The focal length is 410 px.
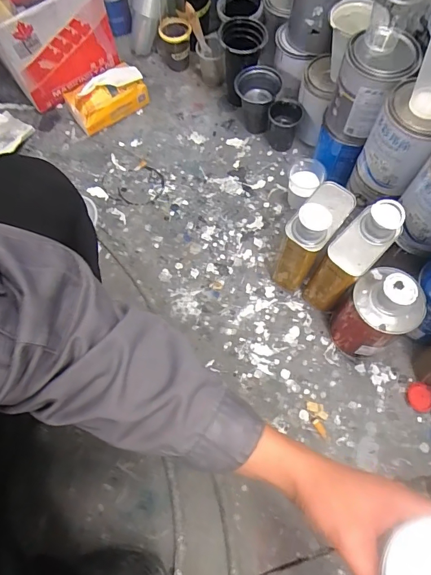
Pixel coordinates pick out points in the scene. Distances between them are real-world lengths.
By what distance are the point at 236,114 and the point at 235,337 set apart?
0.516 meters

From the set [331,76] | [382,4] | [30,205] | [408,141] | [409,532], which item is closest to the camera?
[409,532]

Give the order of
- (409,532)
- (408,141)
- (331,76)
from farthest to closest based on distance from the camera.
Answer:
1. (331,76)
2. (408,141)
3. (409,532)

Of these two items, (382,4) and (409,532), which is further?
(382,4)

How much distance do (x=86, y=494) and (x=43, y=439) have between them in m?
0.110

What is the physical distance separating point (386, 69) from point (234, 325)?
458 mm

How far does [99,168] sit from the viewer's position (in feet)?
2.852

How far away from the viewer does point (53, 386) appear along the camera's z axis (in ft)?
1.080

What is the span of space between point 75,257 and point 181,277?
1.333 ft

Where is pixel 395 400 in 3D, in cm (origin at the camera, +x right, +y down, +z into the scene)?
(29.5, 18.6, 66.8)

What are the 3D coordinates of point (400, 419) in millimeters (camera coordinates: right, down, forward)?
(301, 215, 659)

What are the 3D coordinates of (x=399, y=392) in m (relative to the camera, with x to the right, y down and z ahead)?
(0.304, 0.173, 0.671)

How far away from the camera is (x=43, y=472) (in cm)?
63.6

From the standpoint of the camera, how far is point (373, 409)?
662 mm

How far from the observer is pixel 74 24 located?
80.8 cm

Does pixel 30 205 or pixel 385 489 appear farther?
pixel 30 205

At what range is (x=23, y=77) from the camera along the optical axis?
2.749 ft

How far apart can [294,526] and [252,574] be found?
3.47 inches

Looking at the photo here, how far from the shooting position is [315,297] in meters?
0.736

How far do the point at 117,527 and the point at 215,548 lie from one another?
0.150m

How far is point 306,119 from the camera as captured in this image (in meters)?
0.823

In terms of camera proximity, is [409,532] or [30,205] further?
[30,205]

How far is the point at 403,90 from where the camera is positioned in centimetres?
57.2
